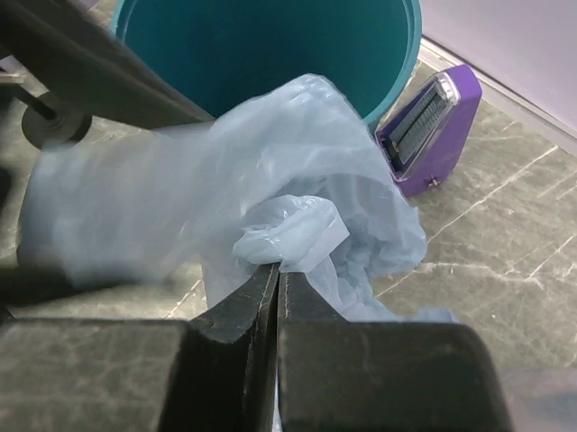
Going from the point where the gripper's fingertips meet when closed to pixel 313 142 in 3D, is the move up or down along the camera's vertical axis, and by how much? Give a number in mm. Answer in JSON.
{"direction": "up", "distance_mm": 49}

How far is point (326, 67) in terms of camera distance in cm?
45.1

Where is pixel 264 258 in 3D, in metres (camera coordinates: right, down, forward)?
(-0.010, 0.015, 0.120)

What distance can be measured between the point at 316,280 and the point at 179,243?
5.1 centimetres

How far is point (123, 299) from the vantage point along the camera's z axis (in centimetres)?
49.8

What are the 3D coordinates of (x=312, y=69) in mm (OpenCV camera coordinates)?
(23, -194, 474)

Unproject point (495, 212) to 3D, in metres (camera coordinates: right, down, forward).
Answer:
(0.286, -0.002, 0.502)

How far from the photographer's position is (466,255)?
48.8cm

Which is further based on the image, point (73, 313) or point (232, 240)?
point (73, 313)

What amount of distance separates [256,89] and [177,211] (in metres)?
0.420

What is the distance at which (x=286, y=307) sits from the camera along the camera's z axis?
86 millimetres

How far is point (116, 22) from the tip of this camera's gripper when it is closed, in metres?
0.260

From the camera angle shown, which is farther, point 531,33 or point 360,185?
point 531,33

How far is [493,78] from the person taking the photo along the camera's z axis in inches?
22.26

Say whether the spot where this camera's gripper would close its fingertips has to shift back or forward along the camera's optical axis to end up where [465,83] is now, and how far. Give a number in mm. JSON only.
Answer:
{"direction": "forward", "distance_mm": 185}

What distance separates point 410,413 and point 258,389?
4.0 centimetres

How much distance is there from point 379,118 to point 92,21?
189mm

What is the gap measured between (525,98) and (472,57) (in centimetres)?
10.5

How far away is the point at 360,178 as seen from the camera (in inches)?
6.59

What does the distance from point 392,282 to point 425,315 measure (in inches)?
2.33

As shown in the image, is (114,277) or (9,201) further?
(9,201)

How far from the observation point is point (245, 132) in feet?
0.455

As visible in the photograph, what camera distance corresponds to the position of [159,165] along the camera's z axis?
127 mm

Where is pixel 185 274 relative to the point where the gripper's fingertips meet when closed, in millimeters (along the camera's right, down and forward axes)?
(-151, 67, 353)

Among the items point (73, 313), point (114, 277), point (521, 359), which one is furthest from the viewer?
point (73, 313)

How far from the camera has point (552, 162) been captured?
0.518 meters

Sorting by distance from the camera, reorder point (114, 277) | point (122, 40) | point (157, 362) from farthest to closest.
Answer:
point (122, 40)
point (114, 277)
point (157, 362)
